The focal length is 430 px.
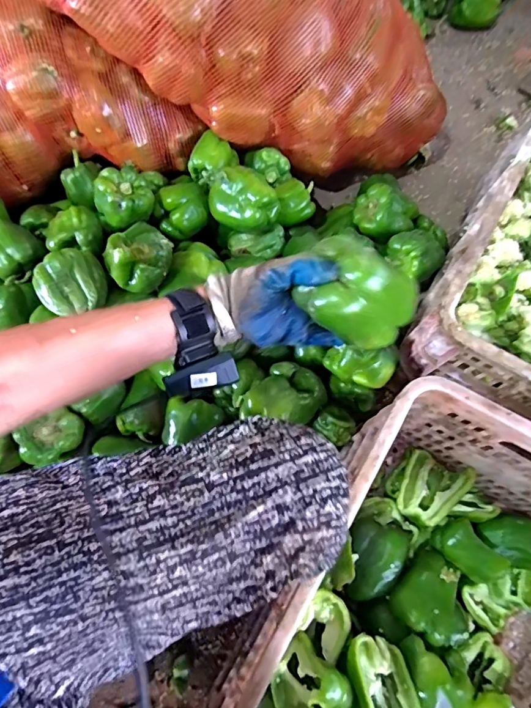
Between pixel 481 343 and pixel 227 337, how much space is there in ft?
0.948

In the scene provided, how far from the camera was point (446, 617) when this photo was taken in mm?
557

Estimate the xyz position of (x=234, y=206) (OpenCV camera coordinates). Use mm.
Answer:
(-47, -224, 656)

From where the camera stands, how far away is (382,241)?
71.9 centimetres

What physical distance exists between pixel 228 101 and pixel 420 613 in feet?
2.448

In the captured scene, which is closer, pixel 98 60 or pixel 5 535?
pixel 5 535

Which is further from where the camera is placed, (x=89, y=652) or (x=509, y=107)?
(x=509, y=107)

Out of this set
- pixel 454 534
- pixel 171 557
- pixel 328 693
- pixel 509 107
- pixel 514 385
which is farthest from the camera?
pixel 509 107

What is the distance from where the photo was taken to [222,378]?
0.414m

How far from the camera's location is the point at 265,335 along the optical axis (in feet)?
1.422

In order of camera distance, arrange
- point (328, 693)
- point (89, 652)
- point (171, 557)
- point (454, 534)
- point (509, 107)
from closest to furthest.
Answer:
1. point (171, 557)
2. point (89, 652)
3. point (328, 693)
4. point (454, 534)
5. point (509, 107)

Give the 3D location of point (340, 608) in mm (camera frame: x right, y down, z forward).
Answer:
(91, 311, 528)

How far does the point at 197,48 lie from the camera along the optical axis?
0.562 m

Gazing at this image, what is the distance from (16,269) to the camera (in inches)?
24.62

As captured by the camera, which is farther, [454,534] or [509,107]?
[509,107]

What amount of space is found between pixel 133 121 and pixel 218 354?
1.652 ft

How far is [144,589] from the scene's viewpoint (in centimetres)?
26.4

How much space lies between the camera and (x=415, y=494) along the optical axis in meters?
0.636

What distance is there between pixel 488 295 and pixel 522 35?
2.718 feet

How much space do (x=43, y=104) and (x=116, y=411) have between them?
18.42 inches

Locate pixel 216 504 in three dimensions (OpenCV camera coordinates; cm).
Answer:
(-3.0, 9.1, 26.3)

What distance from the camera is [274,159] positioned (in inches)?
28.36

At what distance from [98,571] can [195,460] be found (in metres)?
0.087
